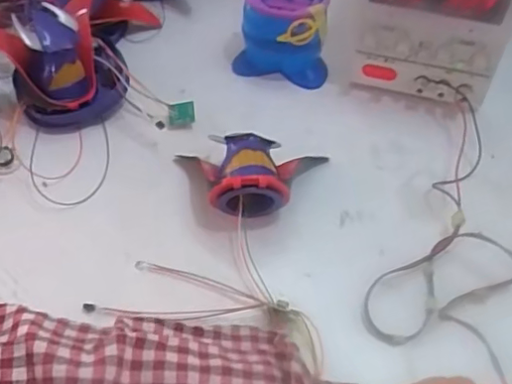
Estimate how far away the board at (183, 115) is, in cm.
53.4
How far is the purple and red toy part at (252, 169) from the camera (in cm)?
45.4
